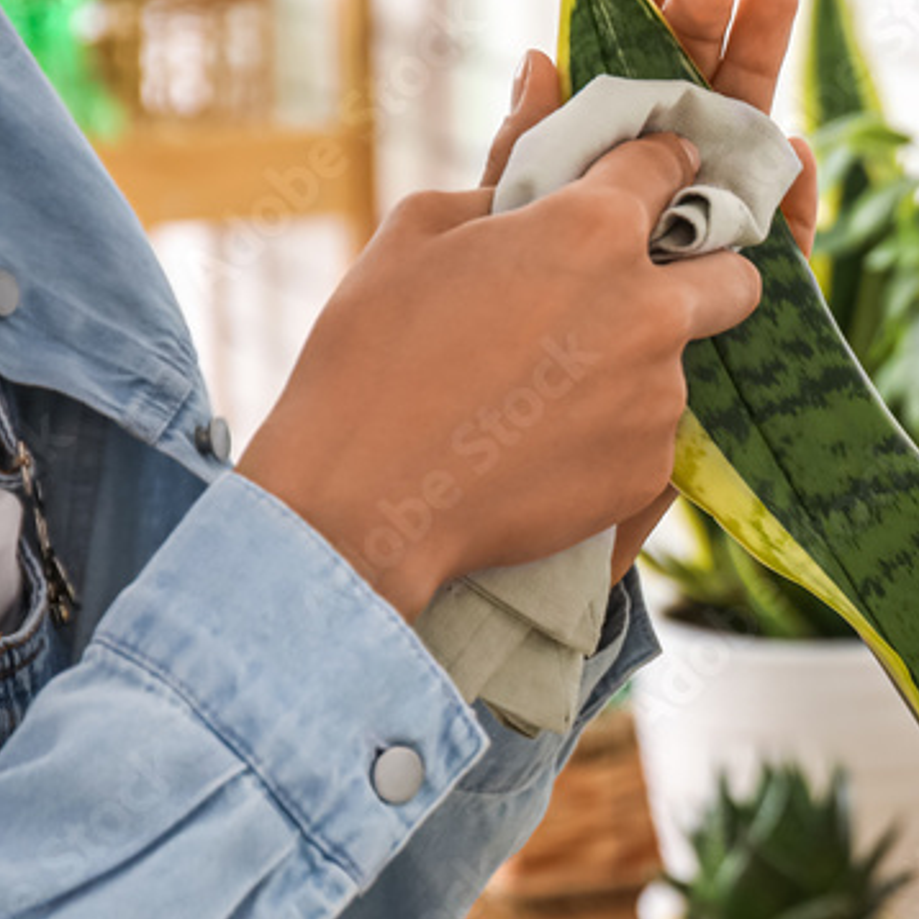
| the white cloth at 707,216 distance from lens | 3 feet. |
